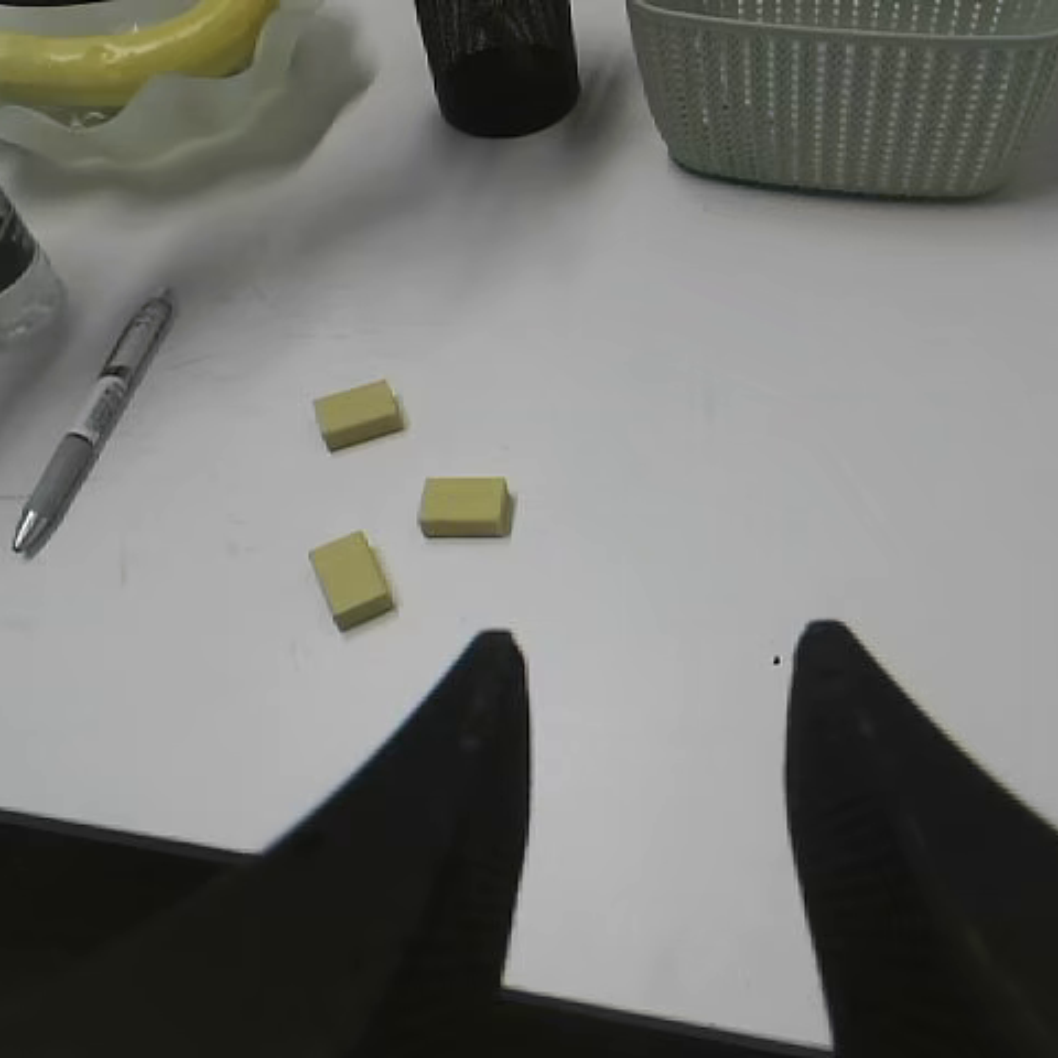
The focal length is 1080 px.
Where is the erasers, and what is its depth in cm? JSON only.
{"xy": [466, 505], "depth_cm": 40.0}
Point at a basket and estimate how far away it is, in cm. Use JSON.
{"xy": [858, 89], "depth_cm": 45.4}
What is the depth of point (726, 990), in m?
0.305
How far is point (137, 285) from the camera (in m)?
0.503
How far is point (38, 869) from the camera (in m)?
0.341
